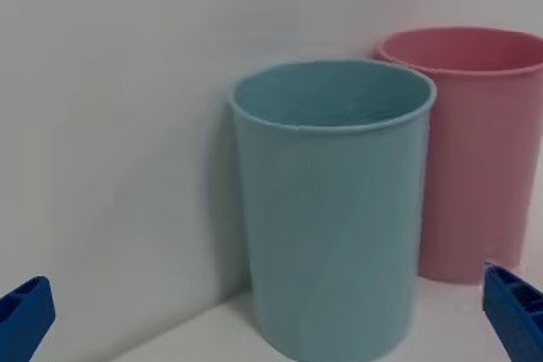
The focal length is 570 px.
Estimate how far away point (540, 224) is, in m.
0.656
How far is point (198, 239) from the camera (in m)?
0.529
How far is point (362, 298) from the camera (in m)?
0.459
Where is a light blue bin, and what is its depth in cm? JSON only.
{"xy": [333, 181], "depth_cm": 41.0}
